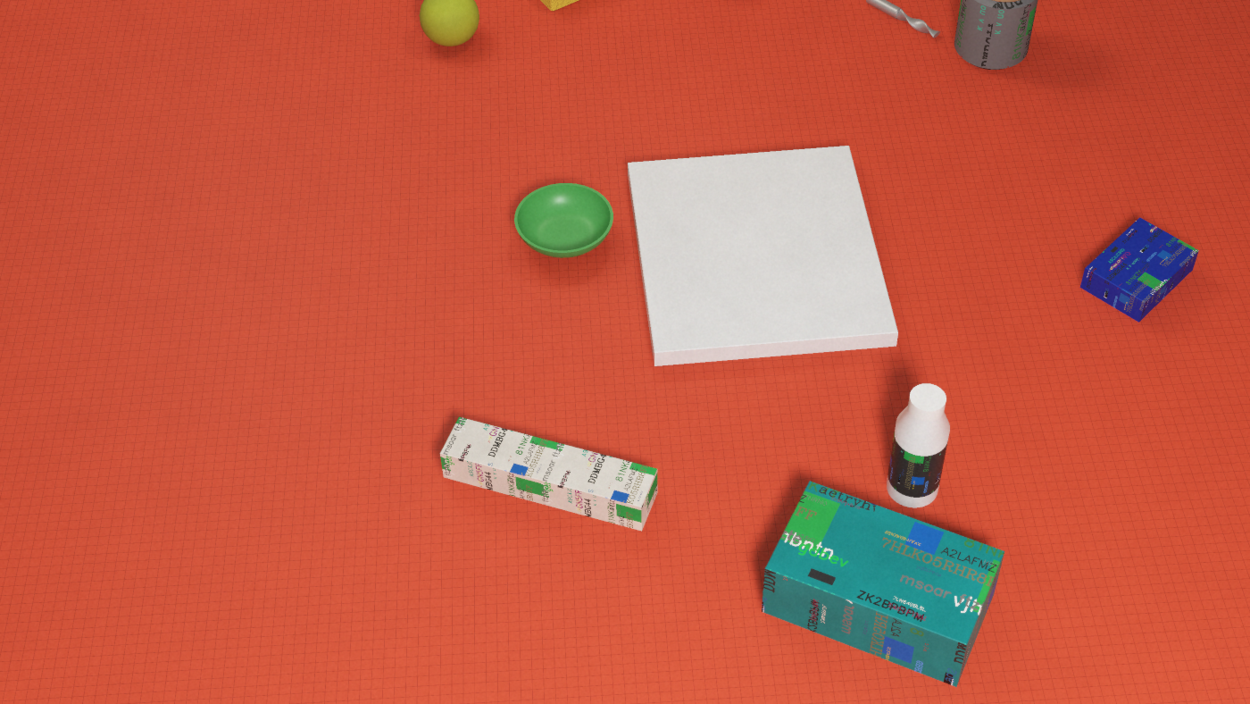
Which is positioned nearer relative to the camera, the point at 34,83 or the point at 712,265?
the point at 712,265

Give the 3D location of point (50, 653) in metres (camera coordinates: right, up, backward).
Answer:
(-0.473, -0.248, -1.462)

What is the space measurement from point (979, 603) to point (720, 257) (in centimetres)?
46.8

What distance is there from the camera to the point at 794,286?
5.549ft

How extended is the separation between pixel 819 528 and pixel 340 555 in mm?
410

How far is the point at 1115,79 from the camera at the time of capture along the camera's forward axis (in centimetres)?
191.2

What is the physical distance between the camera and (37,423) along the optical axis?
162.2 centimetres

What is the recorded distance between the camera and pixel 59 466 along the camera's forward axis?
5.214ft

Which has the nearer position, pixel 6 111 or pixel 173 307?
pixel 173 307

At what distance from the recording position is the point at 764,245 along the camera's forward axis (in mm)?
1728

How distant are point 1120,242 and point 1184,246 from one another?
0.200ft

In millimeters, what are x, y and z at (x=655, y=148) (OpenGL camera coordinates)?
(32, 212, -1852)

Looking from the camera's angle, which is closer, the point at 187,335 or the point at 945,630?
the point at 945,630

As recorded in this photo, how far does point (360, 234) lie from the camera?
177.6 cm

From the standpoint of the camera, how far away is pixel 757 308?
1.673 m

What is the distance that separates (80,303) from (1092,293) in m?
0.977

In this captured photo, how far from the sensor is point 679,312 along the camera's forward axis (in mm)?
1672
